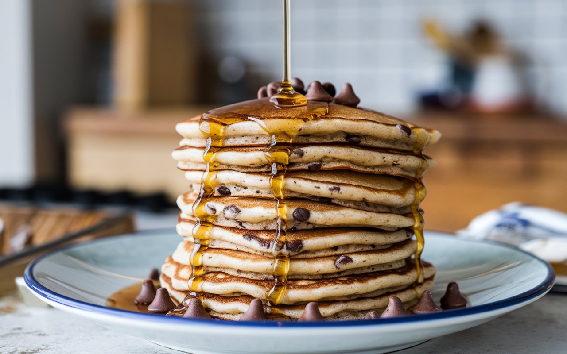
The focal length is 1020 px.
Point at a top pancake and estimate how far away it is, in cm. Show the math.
Location: (314, 128)
Edges: (178, 123), (439, 132)
Size in the image = sqrt((439 - 178)^2 + (132 - 123)^2) = 261 px
True size ≈ 13.2 cm
Distance from the camera = focal length * true size / size in the image = 1020 * 13.2 / 261 = 51.6 cm
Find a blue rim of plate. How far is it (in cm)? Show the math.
Location: (285, 324)
Edges: (28, 284), (544, 292)
Size in the image = sqrt((544 - 28)^2 + (292 - 284)^2) = 516 px
True size ≈ 22.9 cm
Distance from the camera = focal length * true size / size in the image = 1020 * 22.9 / 516 = 45.3 cm
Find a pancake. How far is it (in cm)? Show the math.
Location: (300, 210)
Edges: (178, 219), (421, 201)
Size in the image = sqrt((421 - 178)^2 + (219 - 201)^2) = 244 px
True size ≈ 12.2 cm
Distance from the camera = focal length * true size / size in the image = 1020 * 12.2 / 244 = 51.0 cm
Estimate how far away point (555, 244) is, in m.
0.640
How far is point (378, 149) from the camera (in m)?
0.524
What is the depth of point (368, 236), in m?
0.517
